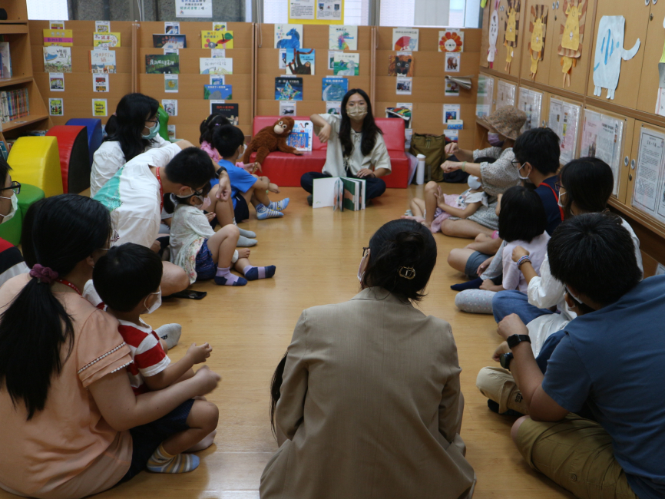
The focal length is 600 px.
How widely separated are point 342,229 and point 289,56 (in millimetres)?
2877

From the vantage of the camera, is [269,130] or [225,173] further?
[269,130]

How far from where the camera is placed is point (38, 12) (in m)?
6.70

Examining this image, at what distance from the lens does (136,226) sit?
9.18 ft

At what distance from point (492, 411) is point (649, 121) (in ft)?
5.13

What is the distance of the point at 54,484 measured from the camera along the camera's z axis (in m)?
1.67

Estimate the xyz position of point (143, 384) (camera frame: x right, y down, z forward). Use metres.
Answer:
(-0.58, 0.41, 1.86)

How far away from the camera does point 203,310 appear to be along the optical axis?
318 centimetres

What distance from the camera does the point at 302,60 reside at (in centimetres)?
660

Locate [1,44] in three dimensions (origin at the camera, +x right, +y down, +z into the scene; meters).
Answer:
(-3.13, -1.95, 5.74)

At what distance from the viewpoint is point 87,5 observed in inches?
263

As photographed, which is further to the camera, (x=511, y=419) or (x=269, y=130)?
(x=269, y=130)

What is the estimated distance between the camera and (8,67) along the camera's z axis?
19.2ft

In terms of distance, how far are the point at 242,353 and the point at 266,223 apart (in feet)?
6.95

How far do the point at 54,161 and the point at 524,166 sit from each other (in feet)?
11.8

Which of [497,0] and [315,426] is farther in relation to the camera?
[497,0]

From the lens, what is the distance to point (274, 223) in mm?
4732

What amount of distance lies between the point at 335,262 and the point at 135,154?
138 cm

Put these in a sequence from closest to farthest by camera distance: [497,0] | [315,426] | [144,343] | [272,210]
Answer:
[315,426] → [144,343] → [272,210] → [497,0]

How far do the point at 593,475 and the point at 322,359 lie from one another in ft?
2.90

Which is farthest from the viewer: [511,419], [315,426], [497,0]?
[497,0]

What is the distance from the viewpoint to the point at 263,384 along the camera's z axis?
245 centimetres

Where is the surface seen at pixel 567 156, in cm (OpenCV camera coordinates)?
(147, -58, 377)
